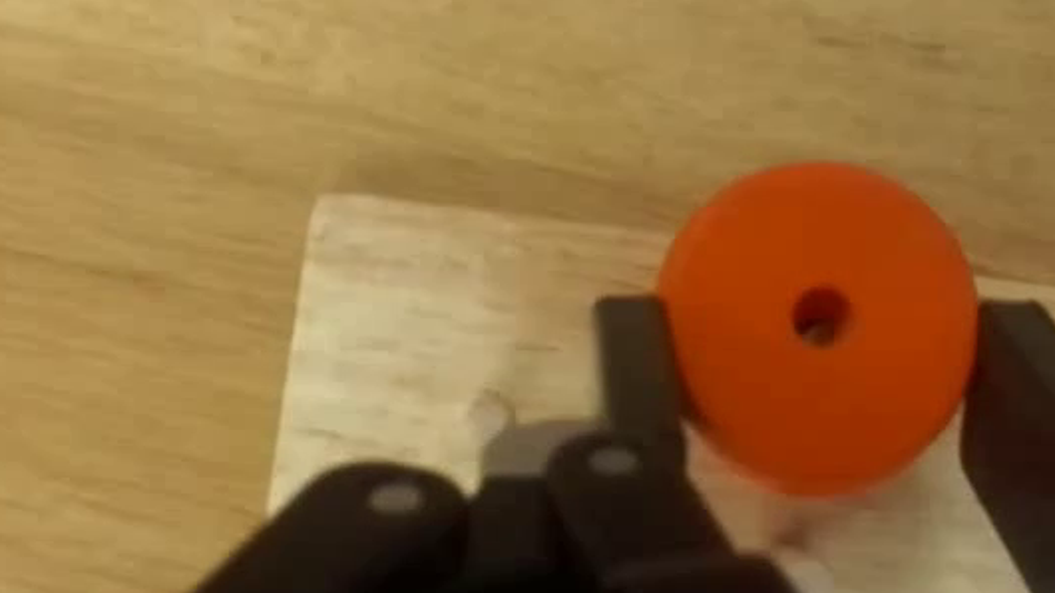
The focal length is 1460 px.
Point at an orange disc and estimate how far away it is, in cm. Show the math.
Position in the image: (817, 275)
Edges: (782, 165), (870, 484)
Apparent size = sqrt((870 - 782)**2 + (484 - 165)**2) = 331 px
Actual size ~ 3.6 cm
Depth = focal length * actual size / apparent size = 1460 * 3.6 / 331 = 15.9 cm
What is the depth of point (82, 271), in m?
0.20
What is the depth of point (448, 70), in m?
0.21
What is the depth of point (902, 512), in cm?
19.5
